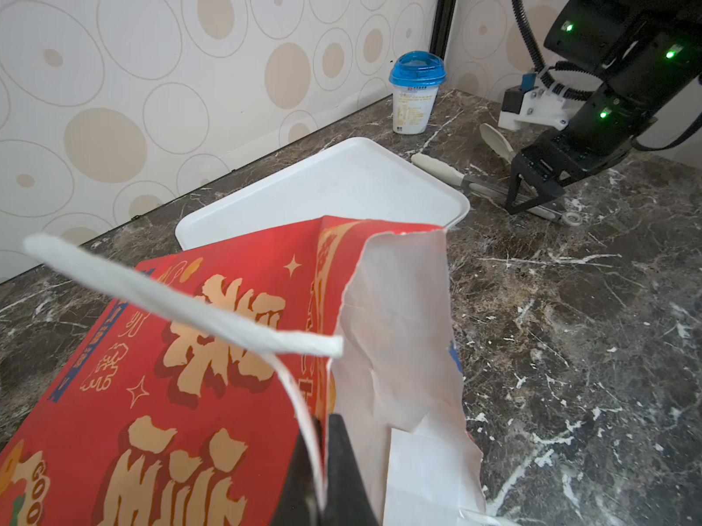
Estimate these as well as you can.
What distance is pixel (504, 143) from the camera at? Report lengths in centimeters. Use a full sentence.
Pixel (504, 143) is at a depth of 54.0 centimeters.
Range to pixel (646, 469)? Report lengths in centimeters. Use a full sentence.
Pixel (646, 469) has a depth from the camera of 26.8 centimeters.
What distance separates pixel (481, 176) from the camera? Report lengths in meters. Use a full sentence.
Measured from the camera, pixel (481, 176) is 0.516 meters away.
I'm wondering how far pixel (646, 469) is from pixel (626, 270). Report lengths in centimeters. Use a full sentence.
A straight line from pixel (626, 270) to pixel (646, 469) would be 21.6 centimeters long.
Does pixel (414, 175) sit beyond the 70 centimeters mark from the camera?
nope
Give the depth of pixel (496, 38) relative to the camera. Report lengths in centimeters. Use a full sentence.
Measured from the camera, pixel (496, 38) is 69.0 centimeters away.
